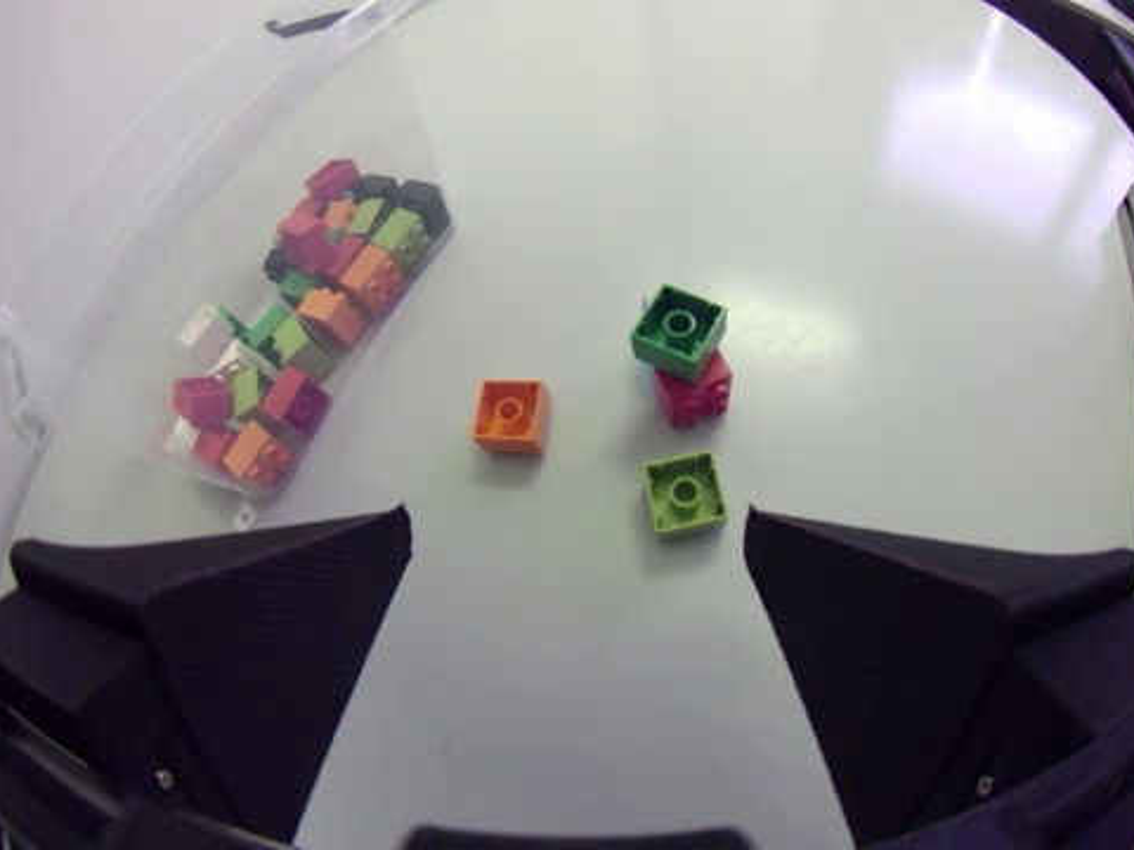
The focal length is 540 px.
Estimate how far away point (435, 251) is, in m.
0.344
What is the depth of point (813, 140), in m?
0.337
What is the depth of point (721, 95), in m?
0.380
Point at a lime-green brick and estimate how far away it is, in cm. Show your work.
Pixel: (683, 494)
Edges: (647, 502), (719, 488)
Span in pixels = √((719 - 647)² + (502 - 488)²) = 73 px
Actual span ≈ 3.3 cm
Distance from the camera = focal length × actual span / span in pixels = 540 × 3.3 / 73 = 24.4 cm
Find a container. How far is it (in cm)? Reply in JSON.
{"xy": [296, 102], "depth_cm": 18.8}
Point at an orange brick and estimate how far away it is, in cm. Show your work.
Pixel: (511, 423)
Edges: (476, 417), (549, 417)
Span in pixels = 549 - 476 = 73 px
Actual span ≈ 3.7 cm
Distance from the camera = focal length × actual span / span in pixels = 540 × 3.7 / 73 = 27.4 cm
